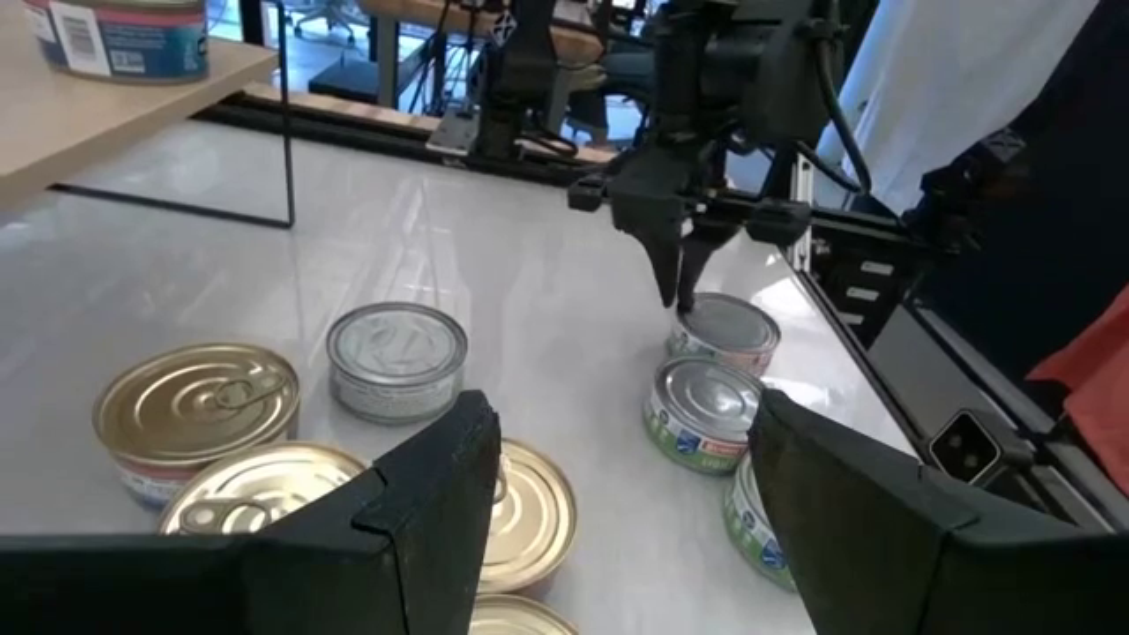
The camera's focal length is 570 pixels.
Q1. Is a gripper opening of 20 cm wide enough to fit around the silver-lidded tin at (397, 341)?
a: Yes
b: No
A1. a

Q2. which way does the silver-lidded tin at (397, 341) need to move to get to the gold lid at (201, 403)? left or right?
a: right
b: left
A2. b

Q3. The silver tin at (699, 408) is the target. Which way does the silver-lidded tin at (397, 341) have to move in the image to reach it, right or left?
a: right
b: left
A3. a

